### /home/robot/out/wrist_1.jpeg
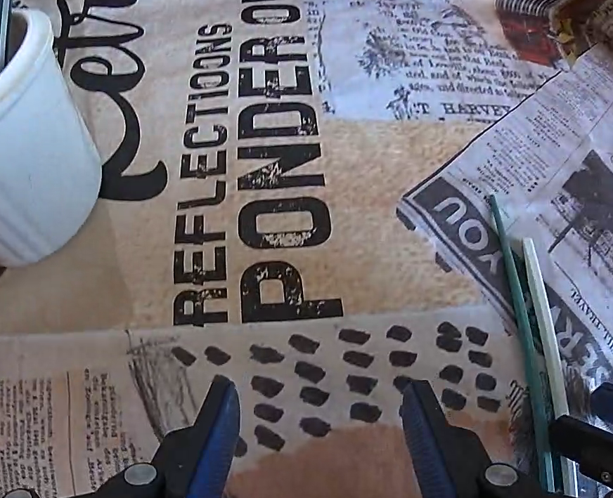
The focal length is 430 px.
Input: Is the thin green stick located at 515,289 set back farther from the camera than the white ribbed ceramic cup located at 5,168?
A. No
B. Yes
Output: B
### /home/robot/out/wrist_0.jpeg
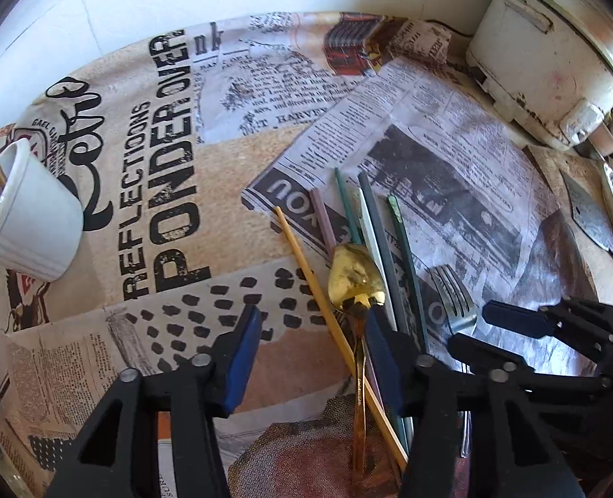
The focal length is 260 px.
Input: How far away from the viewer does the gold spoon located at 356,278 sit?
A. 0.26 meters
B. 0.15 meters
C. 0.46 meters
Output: B
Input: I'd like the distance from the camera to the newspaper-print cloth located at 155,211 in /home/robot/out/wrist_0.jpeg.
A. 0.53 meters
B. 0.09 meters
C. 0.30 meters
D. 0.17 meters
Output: D
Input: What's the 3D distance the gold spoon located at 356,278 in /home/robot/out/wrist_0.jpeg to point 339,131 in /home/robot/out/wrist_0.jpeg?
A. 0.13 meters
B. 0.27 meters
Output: A
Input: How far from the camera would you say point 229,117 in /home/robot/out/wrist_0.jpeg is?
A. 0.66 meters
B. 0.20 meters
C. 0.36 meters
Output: B
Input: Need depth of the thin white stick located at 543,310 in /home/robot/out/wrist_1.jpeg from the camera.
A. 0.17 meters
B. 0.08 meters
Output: A
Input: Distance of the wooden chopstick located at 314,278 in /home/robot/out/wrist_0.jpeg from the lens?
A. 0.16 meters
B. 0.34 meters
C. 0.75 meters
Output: A
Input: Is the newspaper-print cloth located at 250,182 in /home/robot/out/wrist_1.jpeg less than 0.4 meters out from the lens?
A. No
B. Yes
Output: B
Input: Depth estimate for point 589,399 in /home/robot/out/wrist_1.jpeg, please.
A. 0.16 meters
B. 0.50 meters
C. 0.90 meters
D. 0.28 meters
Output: A
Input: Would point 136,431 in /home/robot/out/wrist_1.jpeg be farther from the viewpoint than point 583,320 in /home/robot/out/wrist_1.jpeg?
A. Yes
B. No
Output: B
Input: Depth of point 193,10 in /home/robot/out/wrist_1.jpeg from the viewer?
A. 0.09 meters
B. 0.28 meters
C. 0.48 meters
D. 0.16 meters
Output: B
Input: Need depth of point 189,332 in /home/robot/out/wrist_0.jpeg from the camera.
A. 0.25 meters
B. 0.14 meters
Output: B
